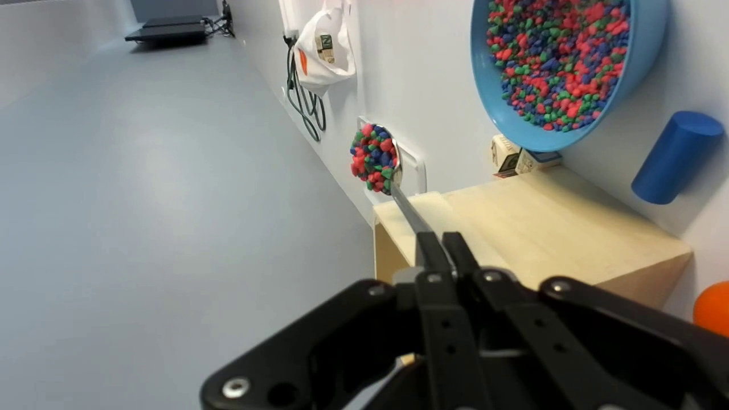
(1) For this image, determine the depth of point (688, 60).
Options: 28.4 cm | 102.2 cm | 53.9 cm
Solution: 28.4 cm
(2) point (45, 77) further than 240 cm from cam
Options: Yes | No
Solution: Yes
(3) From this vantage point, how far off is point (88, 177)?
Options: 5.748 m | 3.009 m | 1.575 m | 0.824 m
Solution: 1.575 m
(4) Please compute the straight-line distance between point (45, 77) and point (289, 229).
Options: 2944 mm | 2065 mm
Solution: 2944 mm
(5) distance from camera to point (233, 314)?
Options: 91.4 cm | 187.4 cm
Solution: 91.4 cm
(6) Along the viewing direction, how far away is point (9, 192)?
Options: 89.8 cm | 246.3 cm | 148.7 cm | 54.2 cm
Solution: 148.7 cm
